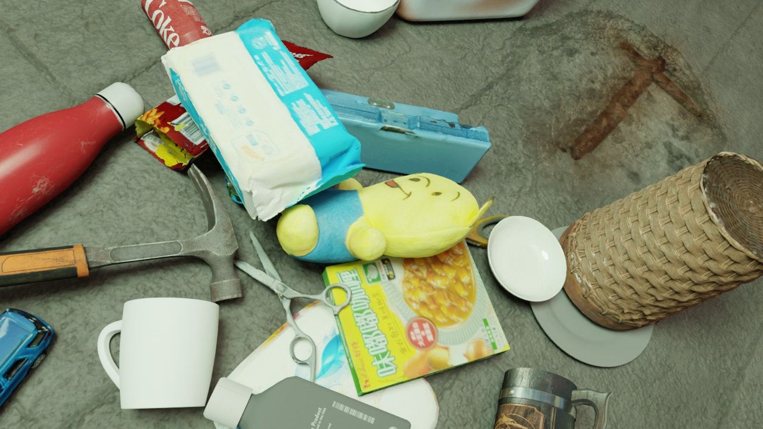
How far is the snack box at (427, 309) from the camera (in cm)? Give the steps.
Edge pixels: (339, 333), (485, 288)
True size ~ 16.1 cm
Apparent size = sqrt((485 - 339)**2 + (333 - 288)**2) = 153 px
Focal length ~ 550 px
Distance = focal length * true size / apparent size = 550 * 16.1 / 153 = 57.9 cm
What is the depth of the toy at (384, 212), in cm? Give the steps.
Edge pixels: (277, 225), (491, 204)
True size ~ 22.4 cm
Apparent size = sqrt((491 - 277)**2 + (225 - 204)**2) = 215 px
Distance = focal length * true size / apparent size = 550 * 22.4 / 215 = 57.3 cm
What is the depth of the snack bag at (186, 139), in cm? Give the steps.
Edge pixels: (149, 153), (291, 44)
True size ~ 19.8 cm
Apparent size = sqrt((291 - 149)**2 + (153 - 44)**2) = 179 px
Distance = focal length * true size / apparent size = 550 * 19.8 / 179 = 60.8 cm
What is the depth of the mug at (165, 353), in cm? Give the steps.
Edge pixels: (97, 350), (216, 350)
True size ~ 10.5 cm
Apparent size = 216 - 97 = 119 px
Distance = focal length * true size / apparent size = 550 * 10.5 / 119 = 48.5 cm
